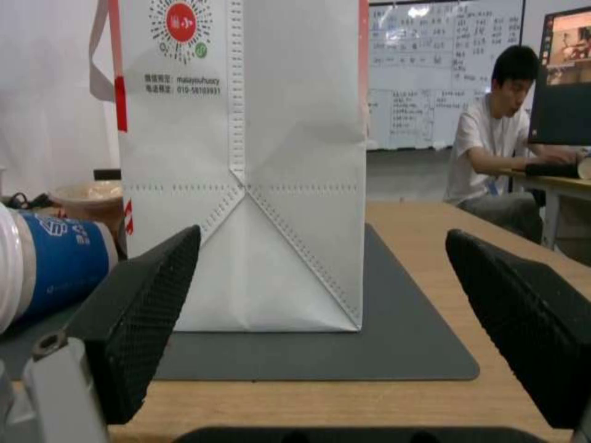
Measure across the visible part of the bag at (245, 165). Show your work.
True size ≈ 19.2 cm
Opposite edges: (121, 165), (364, 165)
Size in pixels = 364 - 121 = 243 px
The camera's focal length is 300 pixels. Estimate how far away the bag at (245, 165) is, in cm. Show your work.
Depth = focal length × true size / size in pixels = 300 × 19.2 / 243 = 23.7 cm
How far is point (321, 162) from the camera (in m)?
0.23
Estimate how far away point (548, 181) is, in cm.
111.7
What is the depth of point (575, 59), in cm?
102.8
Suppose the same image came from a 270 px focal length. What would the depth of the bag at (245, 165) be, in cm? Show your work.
Depth = focal length × true size / size in pixels = 270 × 19.2 / 243 = 21.3 cm
